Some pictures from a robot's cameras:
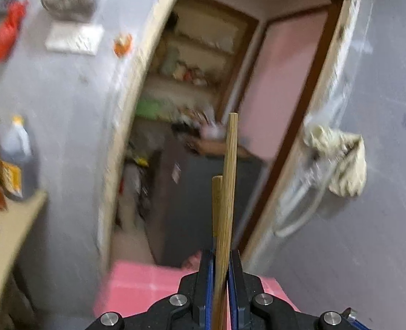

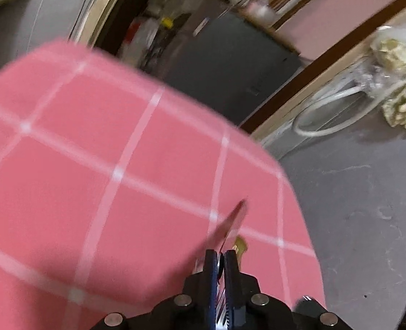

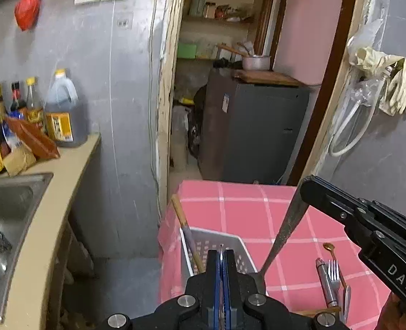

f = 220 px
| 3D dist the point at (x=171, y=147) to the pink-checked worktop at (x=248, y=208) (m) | 1.351 |
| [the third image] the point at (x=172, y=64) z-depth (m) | 0.669 |
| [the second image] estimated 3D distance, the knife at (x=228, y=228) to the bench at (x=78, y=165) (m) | 0.155 |
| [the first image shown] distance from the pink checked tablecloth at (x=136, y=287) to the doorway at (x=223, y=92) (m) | 1.840 |
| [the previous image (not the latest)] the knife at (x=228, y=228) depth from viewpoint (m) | 0.219 |
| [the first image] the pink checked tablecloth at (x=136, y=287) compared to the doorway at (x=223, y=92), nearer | pink checked tablecloth |
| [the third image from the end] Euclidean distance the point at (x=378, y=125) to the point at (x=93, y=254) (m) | 1.242 |
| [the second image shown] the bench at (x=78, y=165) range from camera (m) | 0.165 |
